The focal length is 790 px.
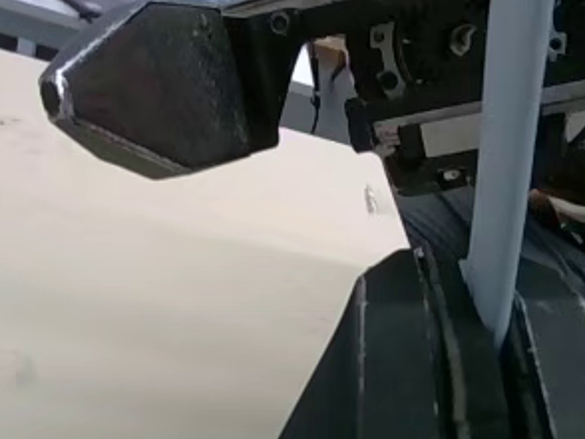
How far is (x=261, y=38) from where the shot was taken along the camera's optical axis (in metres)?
0.160

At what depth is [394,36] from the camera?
0.158m

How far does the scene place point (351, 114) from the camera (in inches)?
6.44

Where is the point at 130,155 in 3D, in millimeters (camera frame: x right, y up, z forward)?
(-25, 10, 125)

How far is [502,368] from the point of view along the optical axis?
0.068m

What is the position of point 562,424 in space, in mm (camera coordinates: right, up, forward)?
(21, -16, 60)

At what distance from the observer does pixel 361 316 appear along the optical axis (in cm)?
7.2

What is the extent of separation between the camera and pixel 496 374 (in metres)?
0.066

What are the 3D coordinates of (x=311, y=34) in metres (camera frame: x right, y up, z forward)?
(0.004, 0.038, 0.162)

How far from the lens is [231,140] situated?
15.6 cm

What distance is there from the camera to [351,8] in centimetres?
15.7

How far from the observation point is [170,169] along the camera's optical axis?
0.444 feet
